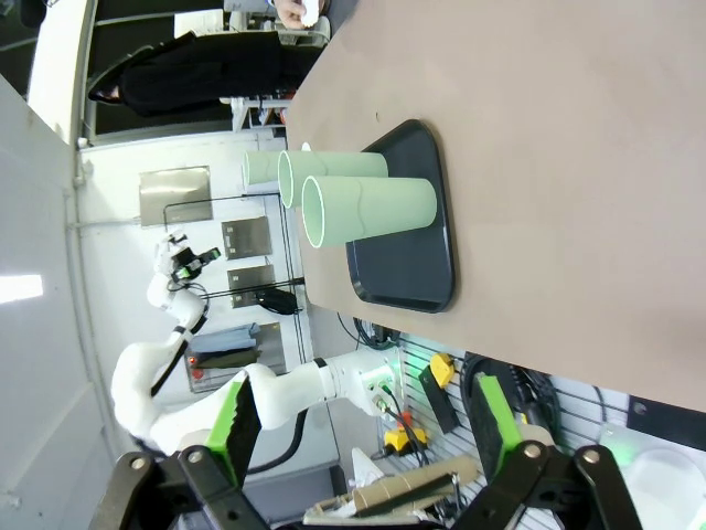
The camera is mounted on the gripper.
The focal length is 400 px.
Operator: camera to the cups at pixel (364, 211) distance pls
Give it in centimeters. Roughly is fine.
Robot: 46
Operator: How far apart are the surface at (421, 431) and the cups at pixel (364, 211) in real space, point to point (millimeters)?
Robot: 667
